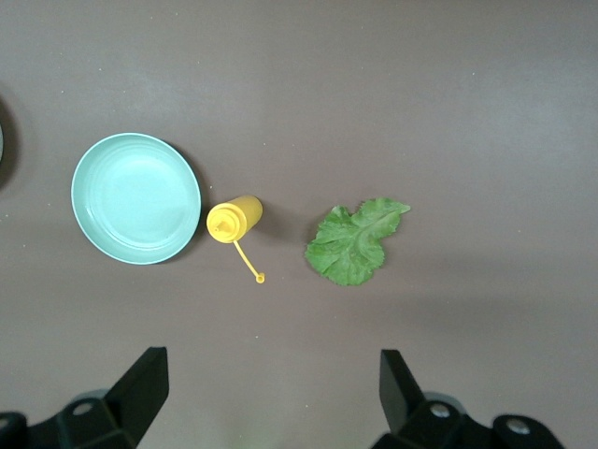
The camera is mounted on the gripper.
Suppose something hits the yellow squeeze bottle seen at (234, 217) on the side next to the green lettuce leaf. Does the yellow squeeze bottle seen at (234, 217) move right or left in the image?
left

To extend this photo's scene beyond the gripper, continuing away from the green lettuce leaf, should I add canvas on the right or left edge?
left

